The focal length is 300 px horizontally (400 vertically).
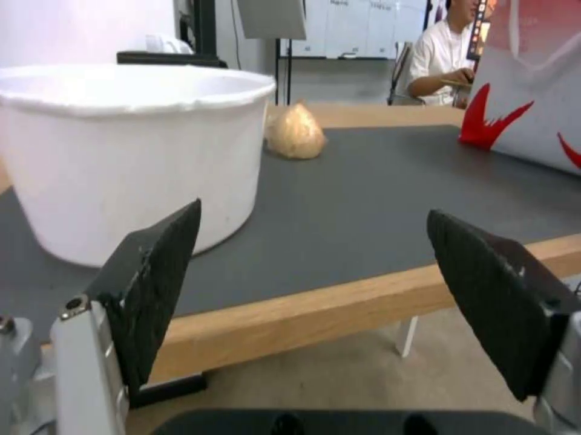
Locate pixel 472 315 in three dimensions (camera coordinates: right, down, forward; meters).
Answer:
(0.064, 0.025, 0.102)

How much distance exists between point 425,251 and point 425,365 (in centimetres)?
113.3

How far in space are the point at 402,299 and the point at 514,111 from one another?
0.431 m

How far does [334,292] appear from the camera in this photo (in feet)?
0.707

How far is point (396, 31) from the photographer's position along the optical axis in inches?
115.20

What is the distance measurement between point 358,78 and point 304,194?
3067 mm

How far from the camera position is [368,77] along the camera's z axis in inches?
124.25

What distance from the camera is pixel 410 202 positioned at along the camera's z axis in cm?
35.3

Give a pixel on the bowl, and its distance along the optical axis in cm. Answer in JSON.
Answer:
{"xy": [121, 151], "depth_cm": 17.8}

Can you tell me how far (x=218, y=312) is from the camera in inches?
7.56

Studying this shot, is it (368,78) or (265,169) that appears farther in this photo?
(368,78)

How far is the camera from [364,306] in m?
0.212

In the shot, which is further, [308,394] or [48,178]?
[308,394]

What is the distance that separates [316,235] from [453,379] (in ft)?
3.877

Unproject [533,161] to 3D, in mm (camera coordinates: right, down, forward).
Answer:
(407, -73, 487)

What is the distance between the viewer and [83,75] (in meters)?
0.298

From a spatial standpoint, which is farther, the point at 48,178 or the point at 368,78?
the point at 368,78

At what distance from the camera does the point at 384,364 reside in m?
1.210
